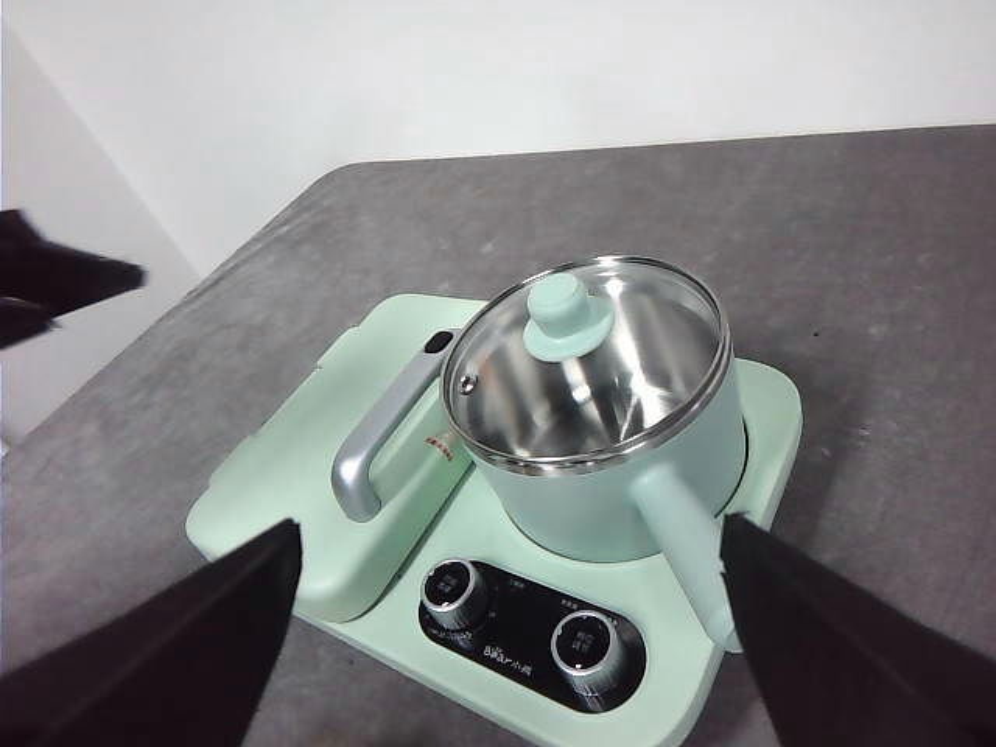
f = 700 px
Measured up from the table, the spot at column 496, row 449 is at 14 centimeters.
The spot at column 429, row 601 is 7 centimeters above the table.
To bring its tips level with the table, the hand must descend 29 centimeters.
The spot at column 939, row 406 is 0 centimeters above the table.
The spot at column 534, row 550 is 5 centimeters above the table.
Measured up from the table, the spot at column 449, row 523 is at 5 centimeters.
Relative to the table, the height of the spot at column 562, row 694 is 6 centimeters.
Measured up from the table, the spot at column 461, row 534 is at 5 centimeters.
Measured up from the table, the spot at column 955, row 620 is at 0 centimeters.
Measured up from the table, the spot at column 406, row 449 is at 10 centimeters.
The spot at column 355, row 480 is 11 centimeters above the table.
